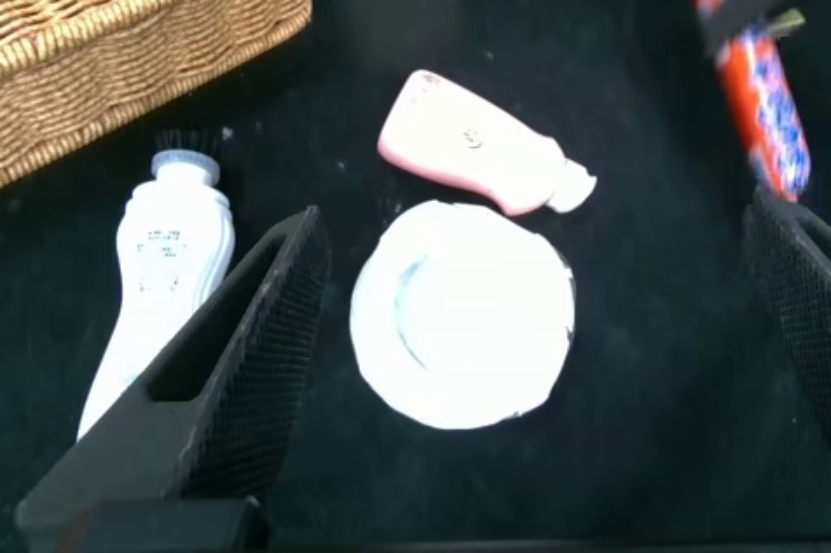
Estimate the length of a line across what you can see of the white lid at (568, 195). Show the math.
Real span ≈ 2.8 cm
Opposite edges: (561, 211), (583, 168)
Span in pixels = √((583 - 561)² + (211 - 168)²) = 48 px
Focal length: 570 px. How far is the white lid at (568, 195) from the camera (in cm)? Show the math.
Depth = focal length · real span / span in pixels = 570 · 2.8 / 48 = 33.2 cm
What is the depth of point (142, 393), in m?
0.072
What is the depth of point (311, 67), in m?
0.305
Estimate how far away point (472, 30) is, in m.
0.349
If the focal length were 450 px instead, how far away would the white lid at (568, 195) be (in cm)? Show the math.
Depth = focal length · real span / span in pixels = 450 · 2.8 / 48 = 26.2 cm
